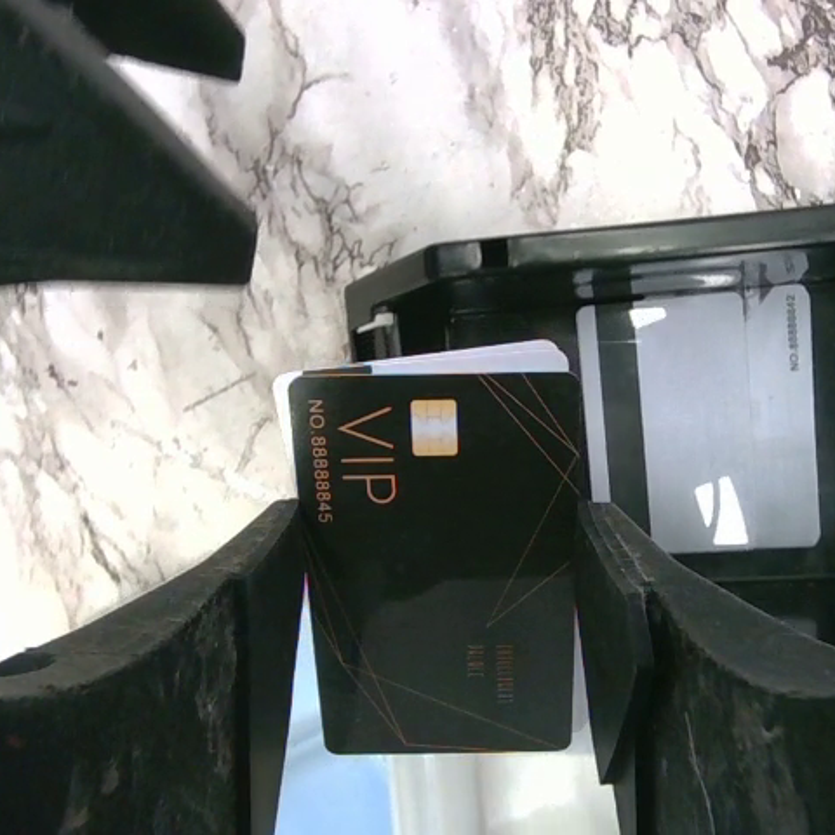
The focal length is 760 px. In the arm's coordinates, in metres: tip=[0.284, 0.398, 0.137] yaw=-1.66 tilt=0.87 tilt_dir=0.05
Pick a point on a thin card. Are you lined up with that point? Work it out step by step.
Thin card: pixel (440, 479)
Going straight down, the gripper lands at: (446, 515)
Gap right in the image ≈ 0.000 m
Gap up in the image ≈ 0.008 m
Image right, in the arm's axes = (cos(yaw), sin(yaw)) = (cos(-1.66), sin(-1.66)) = (-0.089, -0.996)
Image up, in the arm's axes = (-sin(yaw), cos(yaw)) = (0.996, -0.089)
Move = gap right * image right + gap up * image up = 0.000 * (-0.089, -0.996) + 0.008 * (0.996, -0.089) = (0.008, -0.001) m
Target = tip + move = (0.284, 0.398) + (0.008, -0.001) = (0.292, 0.397) m
Distance to move = sqrt(0.008^2 + (-0.001)^2) = 0.008 m
Lined up (within 0.02 m)? 0.008 < 0.02, so yes
